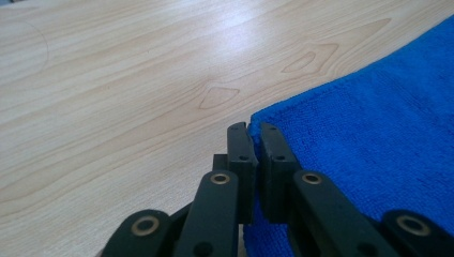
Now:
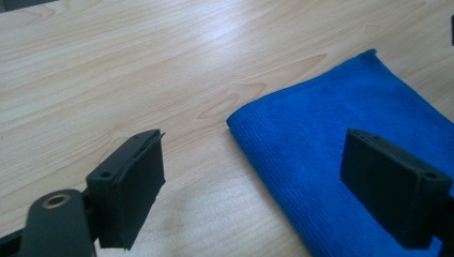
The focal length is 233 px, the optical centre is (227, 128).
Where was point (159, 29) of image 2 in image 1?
out of view
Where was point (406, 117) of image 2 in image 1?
out of view
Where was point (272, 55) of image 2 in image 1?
[338, 19]
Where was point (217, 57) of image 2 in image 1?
[288, 21]
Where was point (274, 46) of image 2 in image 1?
[339, 12]
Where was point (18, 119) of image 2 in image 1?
[119, 72]
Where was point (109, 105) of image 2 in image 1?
[197, 61]
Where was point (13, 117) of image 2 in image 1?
[113, 71]
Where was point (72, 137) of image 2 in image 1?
[170, 87]
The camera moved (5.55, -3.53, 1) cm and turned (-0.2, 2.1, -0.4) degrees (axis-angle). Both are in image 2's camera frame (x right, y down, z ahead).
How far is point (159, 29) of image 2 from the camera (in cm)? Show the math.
Match in image 1: out of view, so can't triangulate
Estimated depth ≈ 21.3 cm
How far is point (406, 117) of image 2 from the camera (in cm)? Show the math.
Match in image 1: out of view, so can't triangulate
Estimated depth ≈ 17.2 cm
